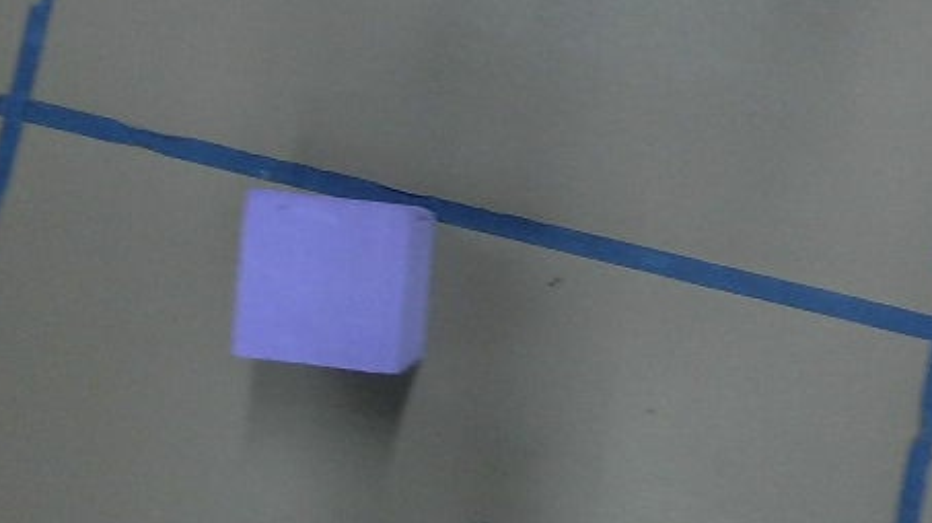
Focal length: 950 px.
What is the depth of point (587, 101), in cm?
39.5
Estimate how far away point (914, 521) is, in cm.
38.3
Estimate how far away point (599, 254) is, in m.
0.39
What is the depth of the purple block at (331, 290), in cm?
33.7
